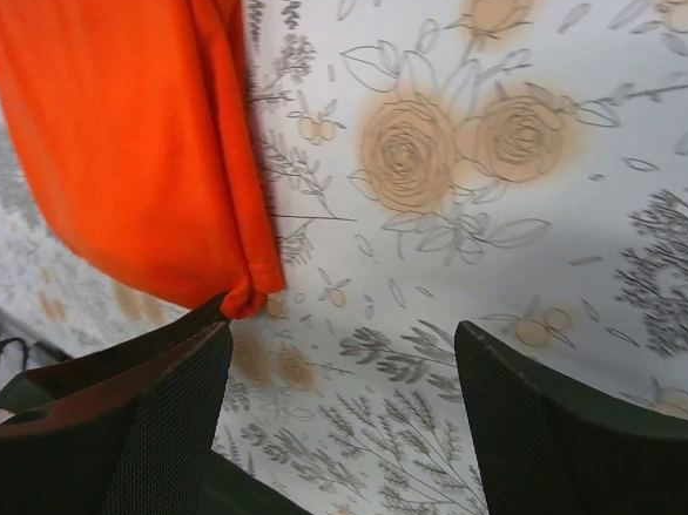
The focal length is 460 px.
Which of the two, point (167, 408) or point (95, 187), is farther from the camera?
point (95, 187)

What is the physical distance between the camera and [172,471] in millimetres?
98

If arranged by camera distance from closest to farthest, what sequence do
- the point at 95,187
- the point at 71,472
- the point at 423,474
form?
the point at 71,472 → the point at 423,474 → the point at 95,187

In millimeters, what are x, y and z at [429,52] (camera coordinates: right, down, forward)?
(28, -67, 152)

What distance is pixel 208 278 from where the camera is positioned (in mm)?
244

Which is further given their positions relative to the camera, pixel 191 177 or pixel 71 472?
pixel 191 177

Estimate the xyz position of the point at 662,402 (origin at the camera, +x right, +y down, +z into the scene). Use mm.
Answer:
(100, 46, 141)

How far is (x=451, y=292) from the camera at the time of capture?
17.6cm

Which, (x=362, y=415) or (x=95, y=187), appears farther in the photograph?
(x=95, y=187)

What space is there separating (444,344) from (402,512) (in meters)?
0.112

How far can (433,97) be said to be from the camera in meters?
0.156

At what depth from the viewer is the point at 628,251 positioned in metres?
0.134

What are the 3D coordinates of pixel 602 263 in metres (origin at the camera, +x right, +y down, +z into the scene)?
(0.079, 0.002, 0.139)

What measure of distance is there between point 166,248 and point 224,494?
240 millimetres

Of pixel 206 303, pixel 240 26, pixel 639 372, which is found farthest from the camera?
pixel 206 303

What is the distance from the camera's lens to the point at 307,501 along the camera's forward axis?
0.296m

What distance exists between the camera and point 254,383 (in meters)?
0.288

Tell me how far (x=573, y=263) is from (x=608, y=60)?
0.193ft

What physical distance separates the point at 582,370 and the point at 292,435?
184 mm

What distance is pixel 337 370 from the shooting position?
233 millimetres

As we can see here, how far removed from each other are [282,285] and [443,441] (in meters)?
0.107

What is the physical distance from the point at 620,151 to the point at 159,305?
30.4 centimetres

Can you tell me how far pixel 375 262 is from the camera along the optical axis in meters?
0.196
